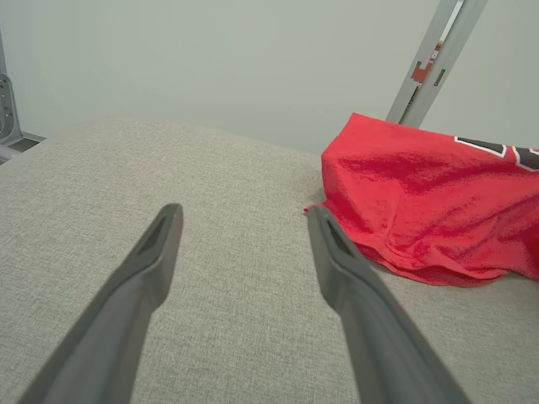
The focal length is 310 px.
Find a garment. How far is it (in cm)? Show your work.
Location: (463, 210)
Endpoints: (473, 286), (501, 144)
Apparent span = √((501 − 473)² + (286 − 144)²) = 145 px
Actual span ≈ 13.2 cm
Depth = focal length × actual span ÷ apparent span = 310 × 13.2 ÷ 145 = 28.2 cm
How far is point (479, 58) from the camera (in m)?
0.602
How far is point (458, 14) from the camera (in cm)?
57.8
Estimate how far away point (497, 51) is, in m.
0.589
